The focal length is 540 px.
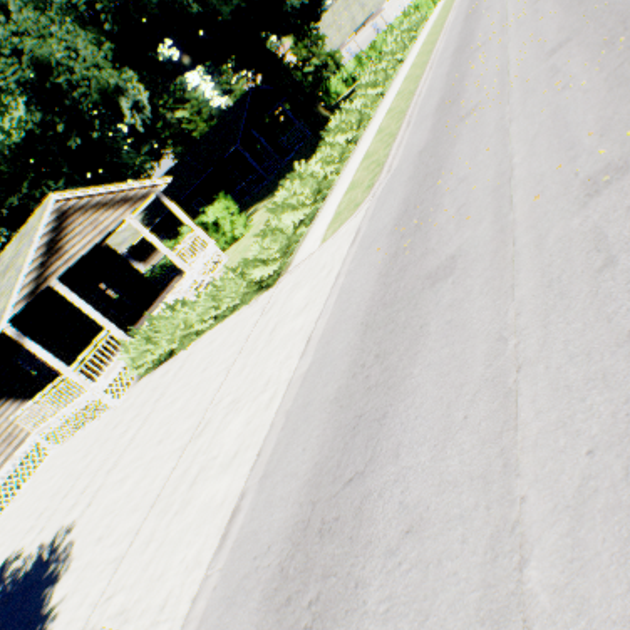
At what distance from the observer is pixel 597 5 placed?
13.1 meters

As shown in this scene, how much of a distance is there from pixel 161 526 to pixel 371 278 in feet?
19.3

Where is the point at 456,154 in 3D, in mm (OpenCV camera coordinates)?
(3489, -3892, 12655)

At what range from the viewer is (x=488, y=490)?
4.76 m

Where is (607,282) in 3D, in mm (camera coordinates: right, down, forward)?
(3205, -358, 5473)

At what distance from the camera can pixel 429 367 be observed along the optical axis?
6.93 metres

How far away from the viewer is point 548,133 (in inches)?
374

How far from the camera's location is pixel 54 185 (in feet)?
152

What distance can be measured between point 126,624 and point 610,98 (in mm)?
11230

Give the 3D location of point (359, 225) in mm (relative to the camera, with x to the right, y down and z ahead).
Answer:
(1276, -2422, 14416)

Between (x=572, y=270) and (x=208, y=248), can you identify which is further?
(x=208, y=248)

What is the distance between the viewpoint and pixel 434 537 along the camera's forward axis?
486cm

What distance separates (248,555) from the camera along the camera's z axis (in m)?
7.02

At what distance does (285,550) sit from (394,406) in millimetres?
2159

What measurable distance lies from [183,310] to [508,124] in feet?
40.9

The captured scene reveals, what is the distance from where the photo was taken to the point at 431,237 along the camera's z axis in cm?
1011

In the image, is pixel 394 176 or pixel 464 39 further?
pixel 464 39

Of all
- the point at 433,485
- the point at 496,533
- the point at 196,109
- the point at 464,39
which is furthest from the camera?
the point at 196,109

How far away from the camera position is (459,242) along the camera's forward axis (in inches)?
355

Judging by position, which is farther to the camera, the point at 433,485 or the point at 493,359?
the point at 493,359

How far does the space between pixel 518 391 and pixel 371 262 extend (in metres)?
6.59

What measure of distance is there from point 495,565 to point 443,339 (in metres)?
3.47

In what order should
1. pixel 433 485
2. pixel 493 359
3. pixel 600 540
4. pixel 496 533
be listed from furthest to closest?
pixel 493 359, pixel 433 485, pixel 496 533, pixel 600 540
